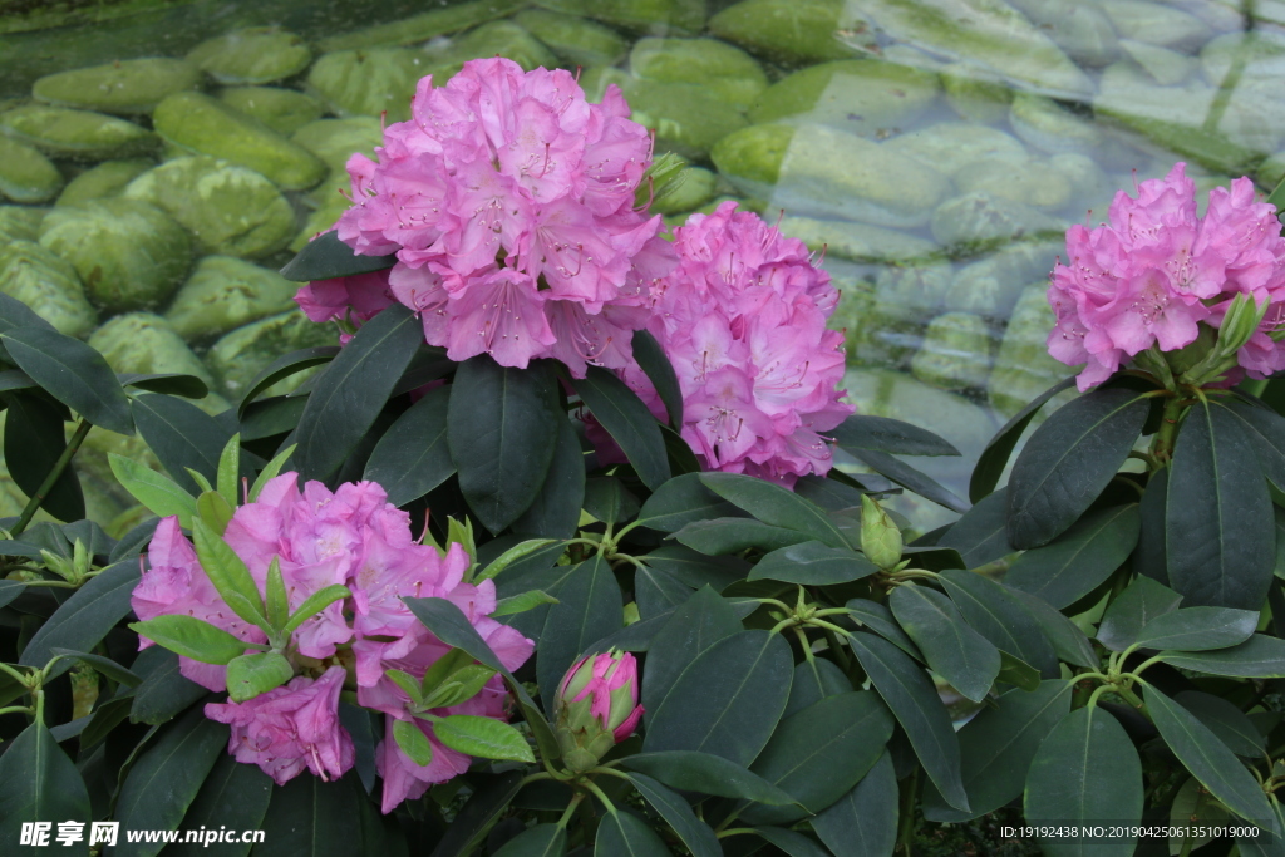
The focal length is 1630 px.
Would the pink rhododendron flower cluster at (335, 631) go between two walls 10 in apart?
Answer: Yes
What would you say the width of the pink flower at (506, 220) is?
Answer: Close to 5.6 in.
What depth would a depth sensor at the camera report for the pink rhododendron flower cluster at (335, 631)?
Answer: Roughly 23.6 in from the viewpoint.
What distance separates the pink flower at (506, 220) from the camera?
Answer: That's 28.3 in.
